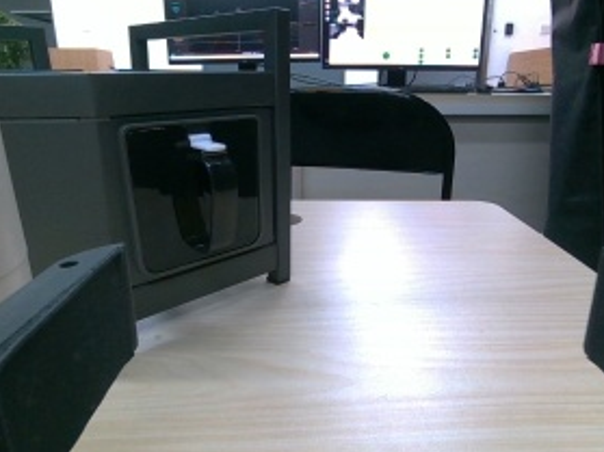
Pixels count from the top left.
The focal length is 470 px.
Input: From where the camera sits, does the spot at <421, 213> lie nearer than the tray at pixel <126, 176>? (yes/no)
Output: no
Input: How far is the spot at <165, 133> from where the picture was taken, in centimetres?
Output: 18.9 cm, roughly.
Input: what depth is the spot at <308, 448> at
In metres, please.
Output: 0.138 m from the camera.
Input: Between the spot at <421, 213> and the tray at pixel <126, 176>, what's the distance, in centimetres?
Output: Just about 30.9 cm.
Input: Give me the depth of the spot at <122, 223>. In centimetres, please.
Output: That's 18.4 cm.
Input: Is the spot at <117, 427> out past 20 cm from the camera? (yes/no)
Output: no
